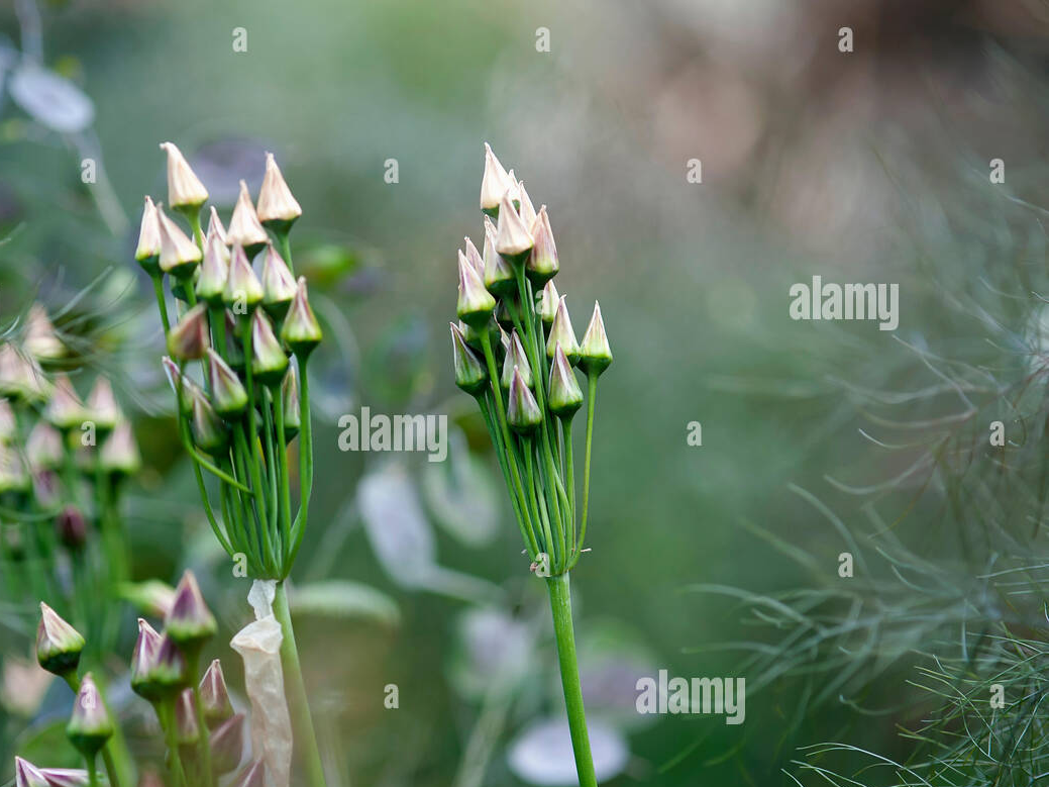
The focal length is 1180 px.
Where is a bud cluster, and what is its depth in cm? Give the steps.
Position in the image: (236, 356)
Edge pixels: (174, 148), (273, 577)
Size in pixels = sqrt((273 - 174)^2 + (577 - 148)^2) = 440 px
Physical size ≈ 11.1 cm
Distance from the camera = focal length * physical size / size in pixels = 1180 * 11.1 / 440 = 29.8 cm
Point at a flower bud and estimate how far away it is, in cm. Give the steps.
Position in the image: (301, 324)
Edge pixels: (300, 279), (302, 360)
Size in pixels = sqrt((302 - 300)^2 + (360 - 279)^2) = 81 px
Physical size ≈ 2.0 cm
Distance from the camera = focal length * physical size / size in pixels = 1180 * 2.0 / 81 = 29.1 cm
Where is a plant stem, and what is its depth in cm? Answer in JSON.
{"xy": [578, 720], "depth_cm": 30.6}
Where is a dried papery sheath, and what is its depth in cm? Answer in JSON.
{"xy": [267, 709], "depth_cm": 30.9}
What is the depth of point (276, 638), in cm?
30.7
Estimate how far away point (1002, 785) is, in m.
0.369
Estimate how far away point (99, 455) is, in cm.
36.1
